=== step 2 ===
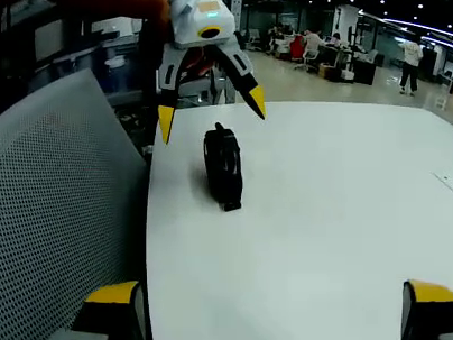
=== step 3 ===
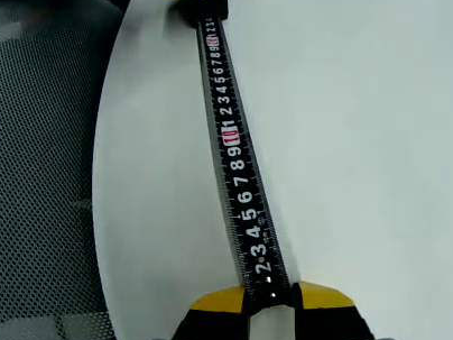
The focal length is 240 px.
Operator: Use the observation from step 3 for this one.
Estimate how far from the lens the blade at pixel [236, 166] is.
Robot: about 14.2 centimetres
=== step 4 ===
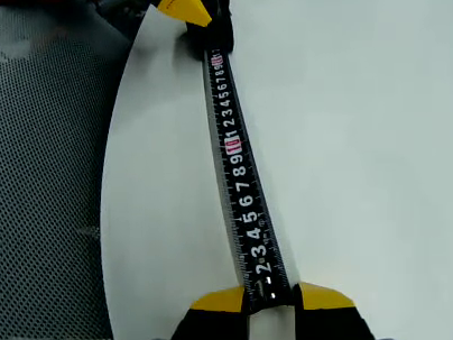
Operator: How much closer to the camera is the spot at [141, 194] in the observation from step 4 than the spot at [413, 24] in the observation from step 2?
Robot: 380.9 centimetres
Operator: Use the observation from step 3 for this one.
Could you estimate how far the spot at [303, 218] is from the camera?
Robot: about 13.2 centimetres
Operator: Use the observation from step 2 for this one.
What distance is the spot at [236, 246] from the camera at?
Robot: about 27.4 centimetres
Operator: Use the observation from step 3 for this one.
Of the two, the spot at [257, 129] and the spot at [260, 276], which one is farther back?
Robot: the spot at [257, 129]
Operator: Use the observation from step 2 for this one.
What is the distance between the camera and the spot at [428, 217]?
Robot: about 28.1 centimetres
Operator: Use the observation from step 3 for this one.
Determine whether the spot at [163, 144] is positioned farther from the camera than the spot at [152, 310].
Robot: yes
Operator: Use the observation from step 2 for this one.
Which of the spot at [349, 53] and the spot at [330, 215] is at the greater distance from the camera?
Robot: the spot at [349, 53]
